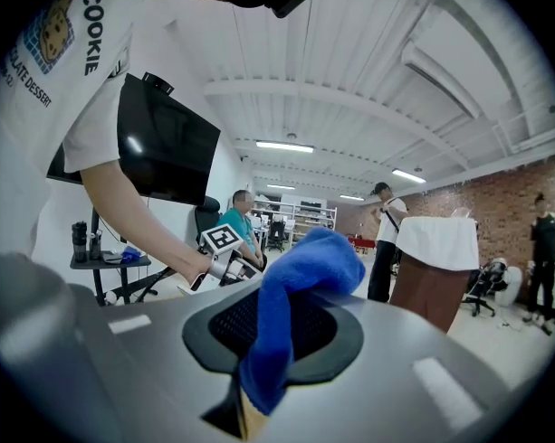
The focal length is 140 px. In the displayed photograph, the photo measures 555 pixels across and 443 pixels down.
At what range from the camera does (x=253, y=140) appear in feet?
10.315

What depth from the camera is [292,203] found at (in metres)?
4.922

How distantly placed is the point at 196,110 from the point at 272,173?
10.913 ft

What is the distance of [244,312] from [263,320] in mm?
16

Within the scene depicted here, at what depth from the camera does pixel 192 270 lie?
0.223 m

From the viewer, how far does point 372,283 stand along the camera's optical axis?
1.356m

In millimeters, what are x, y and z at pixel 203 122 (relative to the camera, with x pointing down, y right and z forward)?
(-813, -614, 886)

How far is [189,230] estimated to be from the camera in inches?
84.68

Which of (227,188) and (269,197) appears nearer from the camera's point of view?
(227,188)

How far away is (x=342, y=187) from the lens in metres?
4.704

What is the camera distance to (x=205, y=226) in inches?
53.83

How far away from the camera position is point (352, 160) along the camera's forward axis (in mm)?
3245

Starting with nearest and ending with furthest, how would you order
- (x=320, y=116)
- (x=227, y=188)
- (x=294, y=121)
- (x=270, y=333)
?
(x=270, y=333), (x=320, y=116), (x=294, y=121), (x=227, y=188)

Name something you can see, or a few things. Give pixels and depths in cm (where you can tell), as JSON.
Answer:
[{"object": "blue cloth", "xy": [306, 268], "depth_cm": 8.6}, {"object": "black screen", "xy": [167, 137], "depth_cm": 70.1}, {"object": "white-draped brown stand", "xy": [428, 290]}]

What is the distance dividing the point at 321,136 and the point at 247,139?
1820mm

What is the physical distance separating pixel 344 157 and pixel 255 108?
2516 millimetres

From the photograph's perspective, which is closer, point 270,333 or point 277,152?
point 270,333

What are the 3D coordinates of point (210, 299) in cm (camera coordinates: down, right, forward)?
(4.4, -3.7, 6.6)
